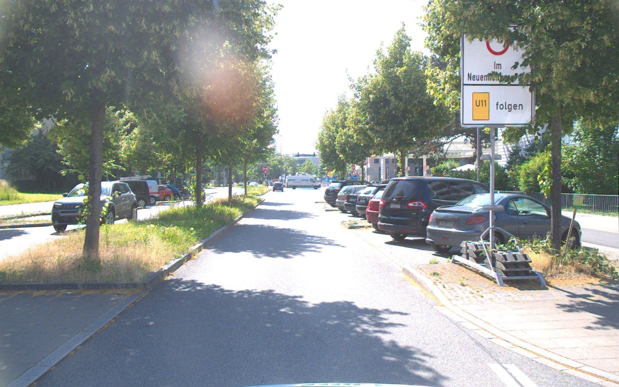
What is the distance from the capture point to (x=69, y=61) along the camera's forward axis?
7.47 metres

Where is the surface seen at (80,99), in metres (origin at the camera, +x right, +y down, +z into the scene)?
(-3.54, -1.32, 7.87)

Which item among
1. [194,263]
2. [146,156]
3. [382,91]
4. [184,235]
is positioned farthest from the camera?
[146,156]

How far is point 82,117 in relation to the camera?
8.21m

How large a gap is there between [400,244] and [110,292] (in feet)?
24.8

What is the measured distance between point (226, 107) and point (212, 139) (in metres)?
1.46

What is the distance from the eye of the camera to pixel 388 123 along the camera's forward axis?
1941 centimetres

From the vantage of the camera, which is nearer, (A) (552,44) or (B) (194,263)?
(A) (552,44)

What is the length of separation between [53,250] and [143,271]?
239 centimetres

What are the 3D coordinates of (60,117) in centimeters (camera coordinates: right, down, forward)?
(-423, -115, 867)

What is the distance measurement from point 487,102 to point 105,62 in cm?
603

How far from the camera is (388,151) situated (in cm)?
2089

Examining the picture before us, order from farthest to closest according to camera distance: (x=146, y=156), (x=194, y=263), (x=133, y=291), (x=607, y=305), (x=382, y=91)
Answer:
(x=146, y=156) > (x=382, y=91) > (x=194, y=263) > (x=133, y=291) > (x=607, y=305)

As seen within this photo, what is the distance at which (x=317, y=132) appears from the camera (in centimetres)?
4198

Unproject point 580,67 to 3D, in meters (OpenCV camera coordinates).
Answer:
(4.43, -1.96, 8.68)

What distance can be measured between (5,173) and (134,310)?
218 feet

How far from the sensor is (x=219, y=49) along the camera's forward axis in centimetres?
952

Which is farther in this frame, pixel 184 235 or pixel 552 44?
pixel 184 235

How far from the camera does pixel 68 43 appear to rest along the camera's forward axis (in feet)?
24.2

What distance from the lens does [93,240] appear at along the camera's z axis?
895cm

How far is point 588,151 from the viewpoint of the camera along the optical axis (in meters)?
23.1

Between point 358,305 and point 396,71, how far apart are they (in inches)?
557

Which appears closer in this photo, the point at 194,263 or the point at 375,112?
the point at 194,263
